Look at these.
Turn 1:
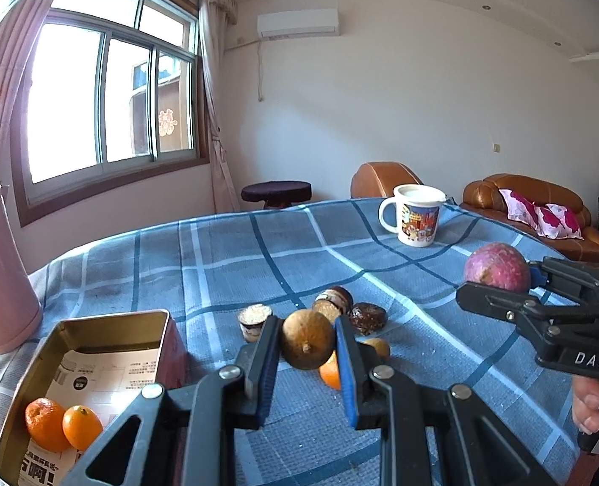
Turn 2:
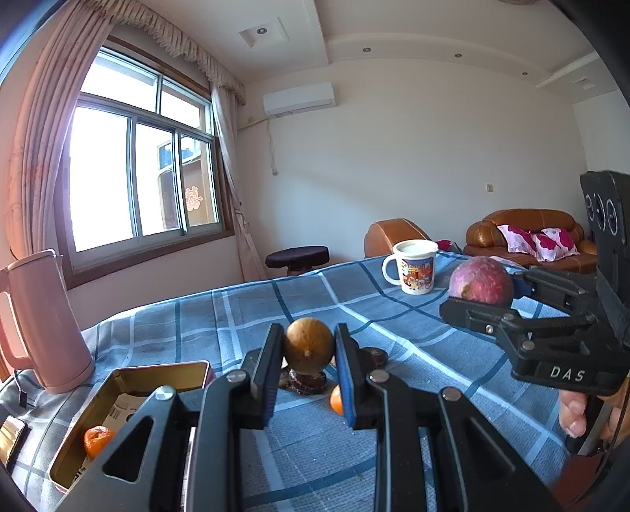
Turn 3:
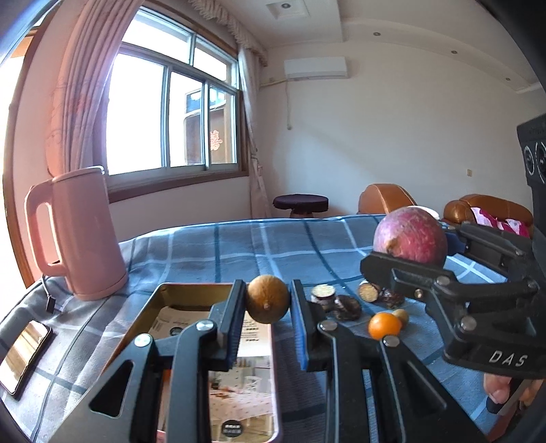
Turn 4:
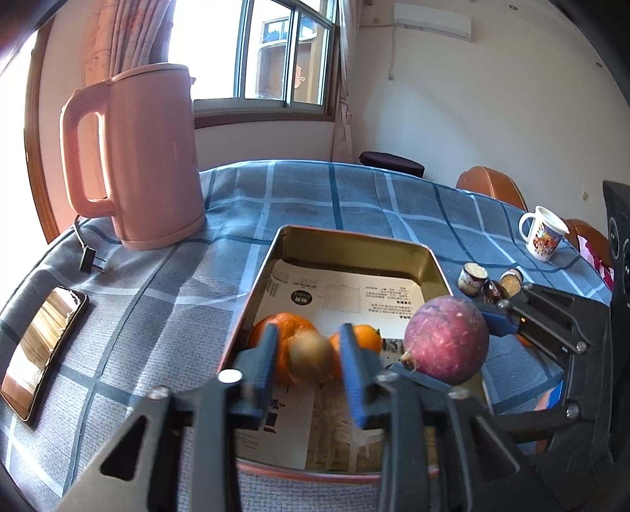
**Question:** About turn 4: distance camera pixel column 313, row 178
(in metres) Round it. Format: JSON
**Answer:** {"value_m": 0.4}

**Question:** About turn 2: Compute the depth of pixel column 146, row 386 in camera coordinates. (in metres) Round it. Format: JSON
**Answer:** {"value_m": 0.2}

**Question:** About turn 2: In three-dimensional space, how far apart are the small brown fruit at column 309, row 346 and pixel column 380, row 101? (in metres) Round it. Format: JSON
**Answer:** {"value_m": 2.9}

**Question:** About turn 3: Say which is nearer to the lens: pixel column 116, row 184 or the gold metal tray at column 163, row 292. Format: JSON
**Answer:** {"value": "gold metal tray at column 163, row 292"}

